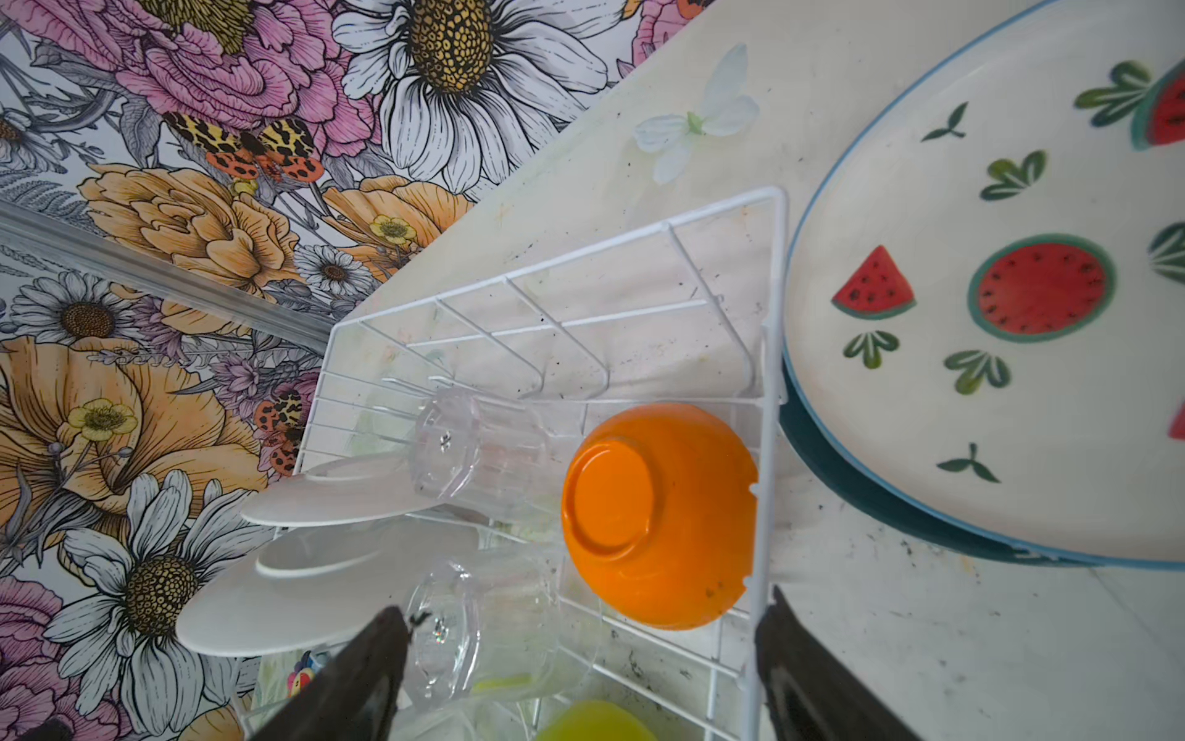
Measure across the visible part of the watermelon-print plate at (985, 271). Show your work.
Actual size ≈ 19.6 cm
Edge pixels: (985, 35), (985, 536)
Size in the image = 536 - 35 = 501 px
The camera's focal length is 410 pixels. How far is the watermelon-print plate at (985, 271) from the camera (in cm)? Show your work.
Depth = focal length * actual size / size in the image = 410 * 19.6 / 501 = 16.0 cm
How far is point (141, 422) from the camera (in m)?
0.640
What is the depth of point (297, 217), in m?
0.603
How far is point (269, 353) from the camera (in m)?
0.795
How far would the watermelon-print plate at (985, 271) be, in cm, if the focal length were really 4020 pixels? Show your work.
Depth = focal length * actual size / size in the image = 4020 * 19.6 / 501 = 157.3 cm
